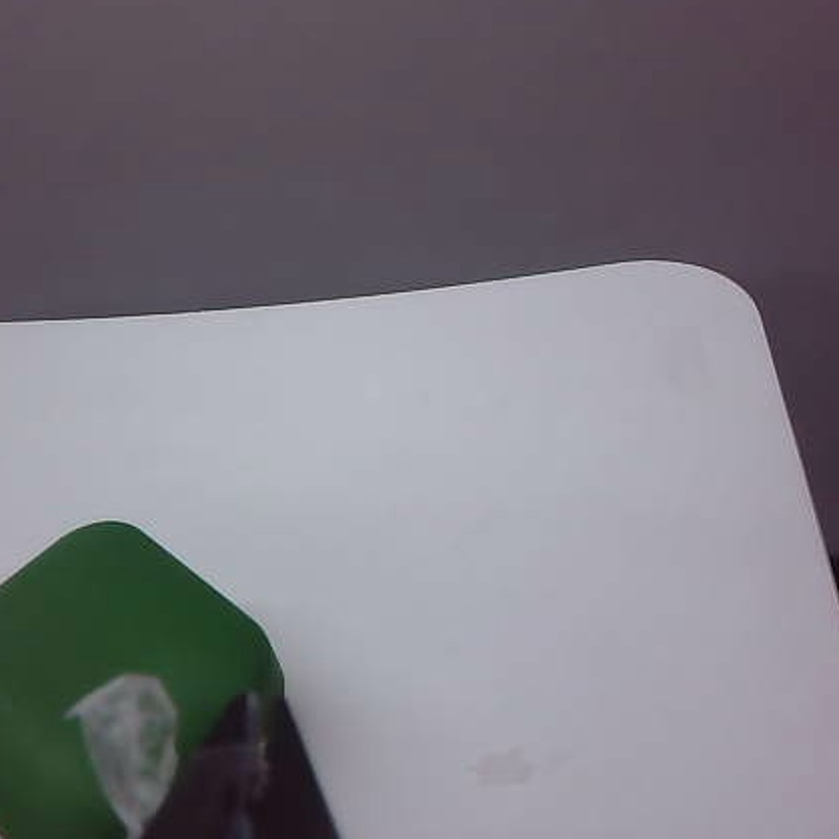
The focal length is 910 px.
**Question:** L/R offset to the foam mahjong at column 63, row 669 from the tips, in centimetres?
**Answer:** Left 7.5 centimeters.

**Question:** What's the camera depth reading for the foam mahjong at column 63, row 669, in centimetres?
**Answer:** 26.4 centimeters.

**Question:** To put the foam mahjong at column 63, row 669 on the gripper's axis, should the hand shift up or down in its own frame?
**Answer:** Down.

